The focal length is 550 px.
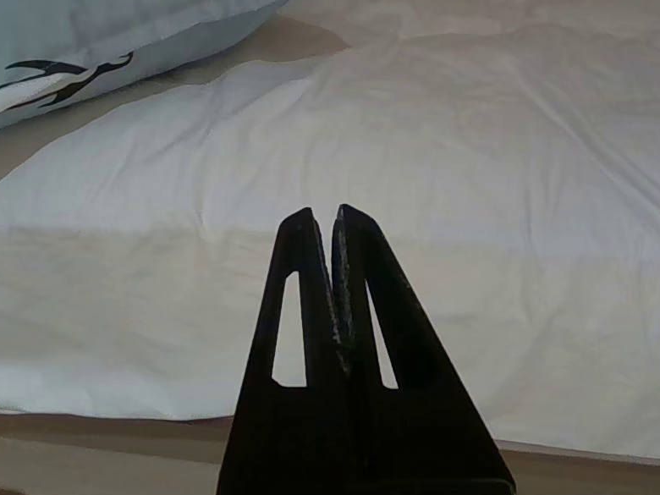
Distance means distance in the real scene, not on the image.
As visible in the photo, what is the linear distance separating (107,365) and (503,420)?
34.8cm

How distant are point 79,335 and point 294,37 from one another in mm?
344

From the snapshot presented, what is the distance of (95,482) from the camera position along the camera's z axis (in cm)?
75.6

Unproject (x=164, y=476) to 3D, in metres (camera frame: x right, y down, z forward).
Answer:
(-0.237, 0.327, 0.764)

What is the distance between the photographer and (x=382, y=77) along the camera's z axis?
478 mm

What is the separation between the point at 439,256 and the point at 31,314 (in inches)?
13.37

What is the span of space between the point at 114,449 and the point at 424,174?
0.640m

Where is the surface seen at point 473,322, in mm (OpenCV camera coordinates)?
(105, 56, 414)

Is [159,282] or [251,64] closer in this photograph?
[159,282]

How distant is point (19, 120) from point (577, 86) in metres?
0.466

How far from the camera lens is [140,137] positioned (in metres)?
0.416

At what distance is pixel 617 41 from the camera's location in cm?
56.3

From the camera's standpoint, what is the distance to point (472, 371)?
1.456 feet

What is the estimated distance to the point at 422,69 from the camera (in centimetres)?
49.5

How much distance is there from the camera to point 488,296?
1.322 feet

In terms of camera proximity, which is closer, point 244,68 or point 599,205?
point 599,205

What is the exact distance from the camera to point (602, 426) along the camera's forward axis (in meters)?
0.474

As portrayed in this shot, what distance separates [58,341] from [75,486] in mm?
401

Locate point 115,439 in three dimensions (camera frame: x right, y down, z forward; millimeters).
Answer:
(-316, 282, 782)

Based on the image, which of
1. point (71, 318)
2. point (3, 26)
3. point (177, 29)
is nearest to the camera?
point (3, 26)

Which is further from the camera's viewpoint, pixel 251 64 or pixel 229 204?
pixel 251 64

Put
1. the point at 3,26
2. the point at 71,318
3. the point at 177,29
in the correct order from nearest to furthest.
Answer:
the point at 3,26 < the point at 177,29 < the point at 71,318

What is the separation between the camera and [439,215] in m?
0.392
